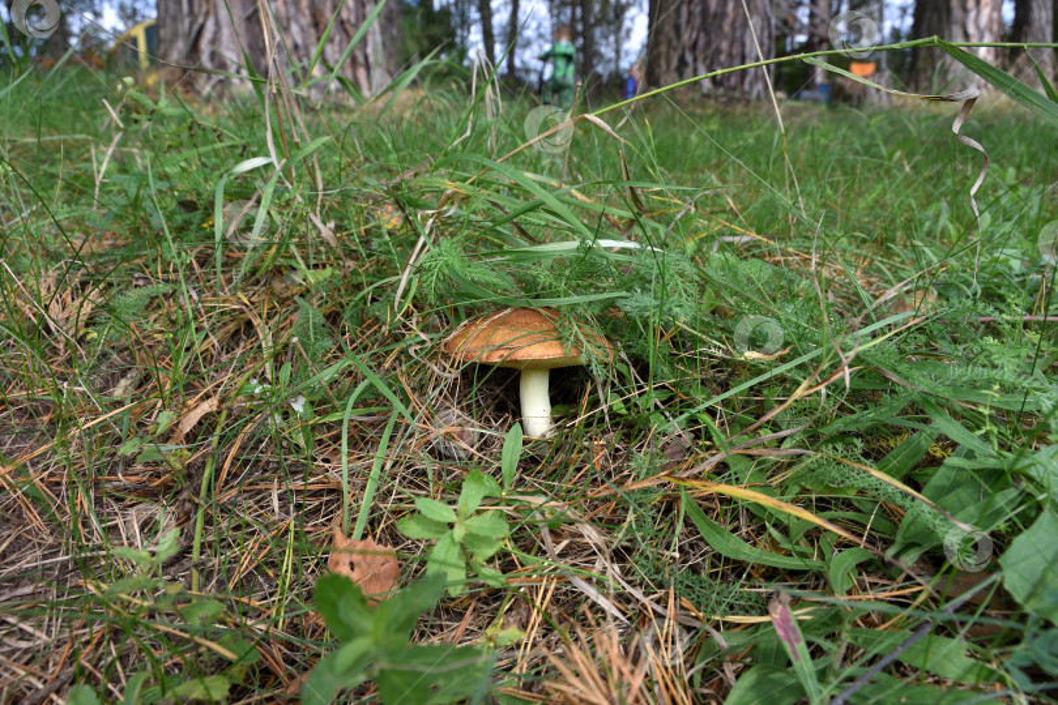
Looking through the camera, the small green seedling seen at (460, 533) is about 0.283 m away.
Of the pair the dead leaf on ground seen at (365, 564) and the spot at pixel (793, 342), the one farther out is the spot at pixel (793, 342).
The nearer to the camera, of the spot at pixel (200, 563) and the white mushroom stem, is the spot at pixel (200, 563).
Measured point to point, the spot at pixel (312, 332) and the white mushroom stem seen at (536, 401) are 0.133 m apart.
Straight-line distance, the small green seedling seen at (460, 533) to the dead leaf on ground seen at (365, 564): 0.060 m.
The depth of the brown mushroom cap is 0.356 m.
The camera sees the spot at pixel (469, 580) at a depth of 0.284 m.
